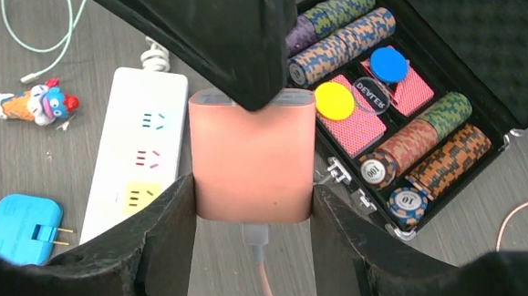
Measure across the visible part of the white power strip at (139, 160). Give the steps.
Actual size ≈ 7.9 cm
Opposite edges: (98, 152), (177, 168)
Apparent size = √((177 - 98)² + (168 - 152)²) = 81 px
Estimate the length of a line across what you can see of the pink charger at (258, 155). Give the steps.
Actual size ≈ 4.0 cm
Opposite edges: (192, 155), (314, 155)
Apparent size = 314 - 192 = 122 px
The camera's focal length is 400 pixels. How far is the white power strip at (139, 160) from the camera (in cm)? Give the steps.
Depth = focal length · actual size / apparent size = 400 · 7.9 / 81 = 39.0 cm
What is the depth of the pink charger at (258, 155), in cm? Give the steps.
Depth = focal length · actual size / apparent size = 400 · 4.0 / 122 = 13.1 cm
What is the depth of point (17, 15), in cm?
45.9
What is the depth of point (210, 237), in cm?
41.1
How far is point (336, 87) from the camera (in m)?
0.470
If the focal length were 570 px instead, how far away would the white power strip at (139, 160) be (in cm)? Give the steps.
Depth = focal length · actual size / apparent size = 570 · 7.9 / 81 = 55.6 cm
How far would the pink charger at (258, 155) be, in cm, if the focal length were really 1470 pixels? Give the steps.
Depth = focal length · actual size / apparent size = 1470 · 4.0 / 122 = 48.2 cm
